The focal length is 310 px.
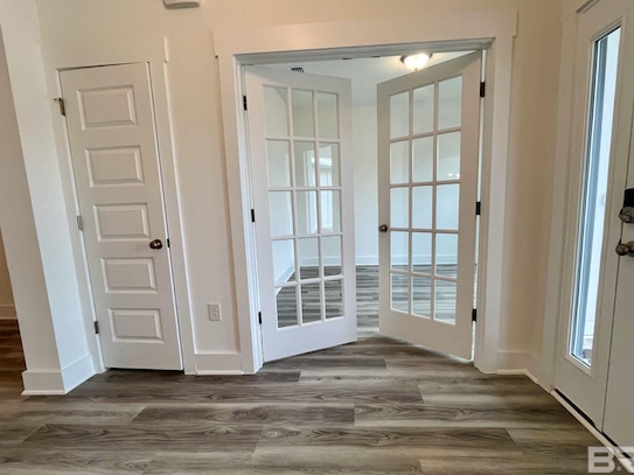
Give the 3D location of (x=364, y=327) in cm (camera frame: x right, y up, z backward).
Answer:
(46, -84, -289)

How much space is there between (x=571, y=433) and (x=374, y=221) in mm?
4219

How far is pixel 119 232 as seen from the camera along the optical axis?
7.34ft

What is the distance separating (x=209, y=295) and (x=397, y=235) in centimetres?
150

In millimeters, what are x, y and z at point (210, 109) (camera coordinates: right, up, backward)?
(-665, 811, -2053)

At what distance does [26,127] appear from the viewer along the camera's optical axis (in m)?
2.00

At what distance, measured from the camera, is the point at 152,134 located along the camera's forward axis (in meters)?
2.09

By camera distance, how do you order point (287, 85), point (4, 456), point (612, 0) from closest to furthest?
point (612, 0) → point (4, 456) → point (287, 85)

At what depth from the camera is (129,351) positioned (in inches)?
92.6

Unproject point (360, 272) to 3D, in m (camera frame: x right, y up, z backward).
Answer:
(0.70, -0.56, -4.95)

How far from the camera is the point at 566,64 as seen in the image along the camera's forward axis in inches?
64.2

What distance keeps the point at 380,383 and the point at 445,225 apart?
1.17 metres

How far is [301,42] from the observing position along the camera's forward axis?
194 cm

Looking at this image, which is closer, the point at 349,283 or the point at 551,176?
the point at 551,176

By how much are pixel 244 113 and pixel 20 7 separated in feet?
4.58

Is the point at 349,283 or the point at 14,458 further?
the point at 349,283

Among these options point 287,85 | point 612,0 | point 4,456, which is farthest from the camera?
point 287,85

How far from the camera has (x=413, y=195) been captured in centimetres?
233

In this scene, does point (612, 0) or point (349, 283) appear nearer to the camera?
point (612, 0)

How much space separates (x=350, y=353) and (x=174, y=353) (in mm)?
1296

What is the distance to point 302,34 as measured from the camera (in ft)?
6.34

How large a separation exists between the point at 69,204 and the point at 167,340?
1135 mm

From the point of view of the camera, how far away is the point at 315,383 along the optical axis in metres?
2.05
